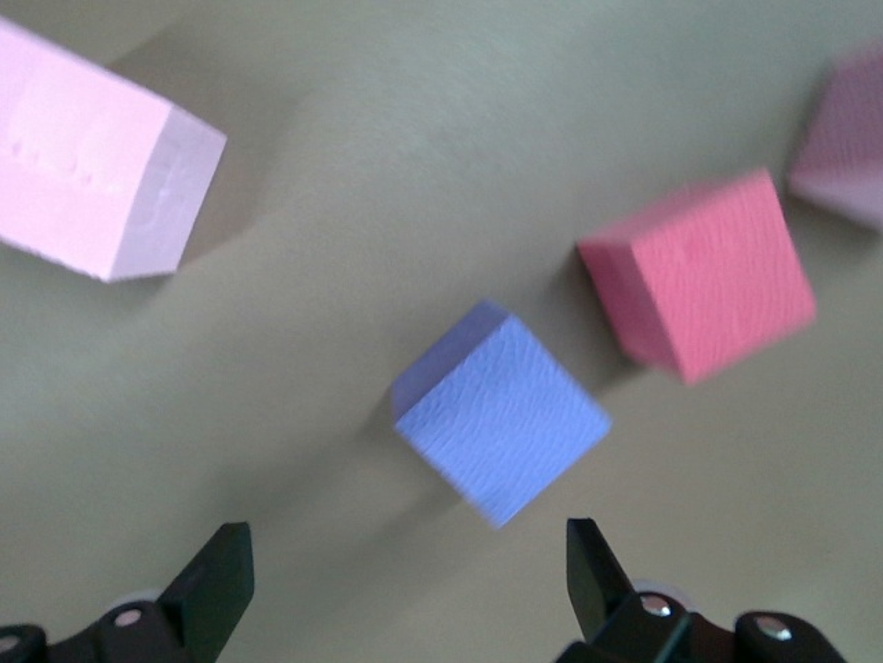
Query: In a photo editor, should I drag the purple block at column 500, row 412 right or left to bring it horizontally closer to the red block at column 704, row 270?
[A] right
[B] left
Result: [A] right
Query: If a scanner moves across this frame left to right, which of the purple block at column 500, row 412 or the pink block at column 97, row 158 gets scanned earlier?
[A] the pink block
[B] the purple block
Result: [A] the pink block
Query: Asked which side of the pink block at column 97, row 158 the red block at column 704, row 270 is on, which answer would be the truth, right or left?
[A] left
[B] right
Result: [B] right
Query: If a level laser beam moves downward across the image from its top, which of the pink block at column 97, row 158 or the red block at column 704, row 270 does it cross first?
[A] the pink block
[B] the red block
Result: [A] the pink block
